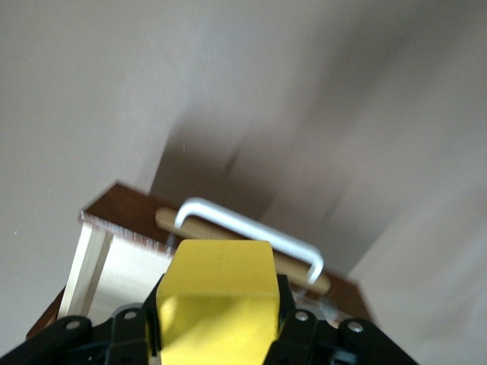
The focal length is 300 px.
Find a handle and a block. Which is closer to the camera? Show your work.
Handle: pixel (251, 228), depth: about 30.8 cm
Block: pixel (219, 301), depth: about 12.5 cm
Depths: 12.5 < 30.8
Closer: block
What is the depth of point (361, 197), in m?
0.438
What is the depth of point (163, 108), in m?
0.398
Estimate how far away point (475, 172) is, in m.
0.409
